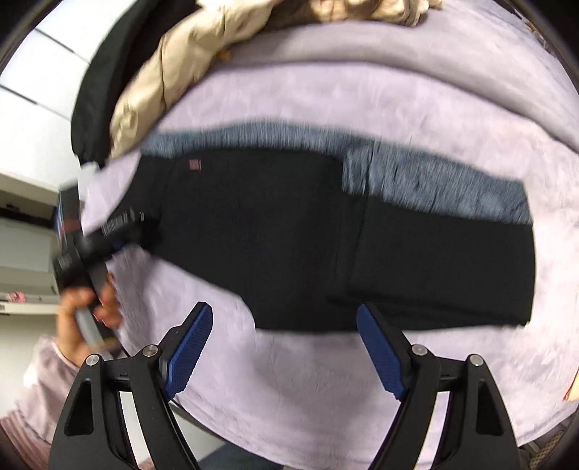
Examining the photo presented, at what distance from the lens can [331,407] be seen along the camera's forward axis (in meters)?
0.187

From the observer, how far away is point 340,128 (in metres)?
0.249

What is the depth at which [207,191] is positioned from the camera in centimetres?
27.2

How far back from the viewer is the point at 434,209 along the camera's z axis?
0.560 ft

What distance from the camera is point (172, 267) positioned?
0.279 m

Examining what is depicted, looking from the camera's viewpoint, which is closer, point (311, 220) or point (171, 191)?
point (311, 220)

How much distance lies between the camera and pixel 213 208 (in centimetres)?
26.4

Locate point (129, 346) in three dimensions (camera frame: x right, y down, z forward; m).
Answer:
(-0.273, 0.173, 0.292)

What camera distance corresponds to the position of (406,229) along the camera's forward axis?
171 millimetres

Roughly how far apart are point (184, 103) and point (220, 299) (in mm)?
381

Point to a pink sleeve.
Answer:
(45, 393)

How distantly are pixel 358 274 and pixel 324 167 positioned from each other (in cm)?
12.3

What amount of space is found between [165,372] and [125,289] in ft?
1.105

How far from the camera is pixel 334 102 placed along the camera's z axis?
0.253m

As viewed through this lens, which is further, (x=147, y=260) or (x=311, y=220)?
(x=147, y=260)

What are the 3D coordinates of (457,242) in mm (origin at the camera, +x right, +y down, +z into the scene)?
(154, -5, 154)

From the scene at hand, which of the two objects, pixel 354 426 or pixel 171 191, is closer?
pixel 354 426
